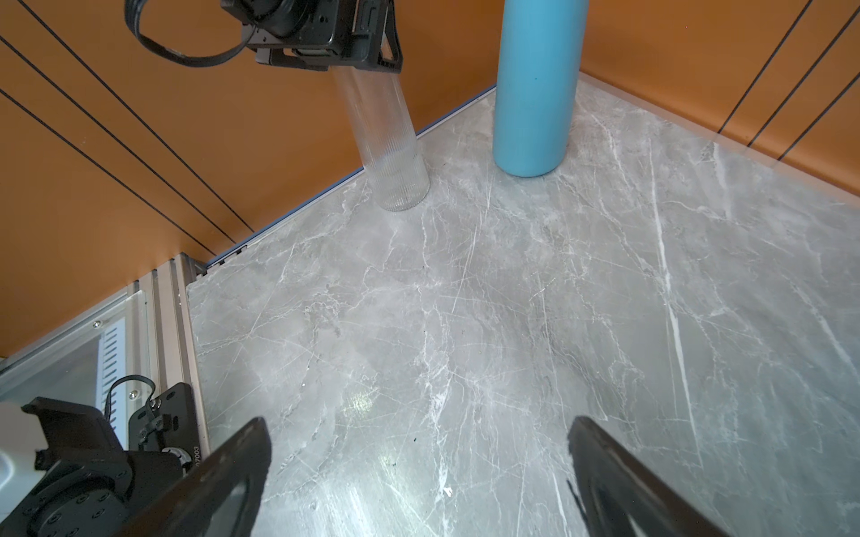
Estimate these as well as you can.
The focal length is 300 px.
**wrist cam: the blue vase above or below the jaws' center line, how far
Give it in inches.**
up by 3.6 in

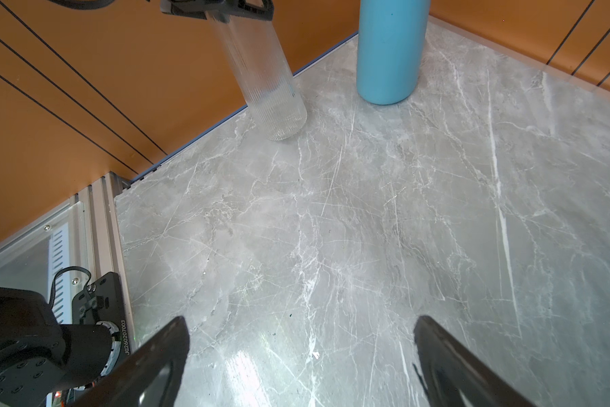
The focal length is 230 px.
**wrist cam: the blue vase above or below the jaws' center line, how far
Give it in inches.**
up by 4.4 in

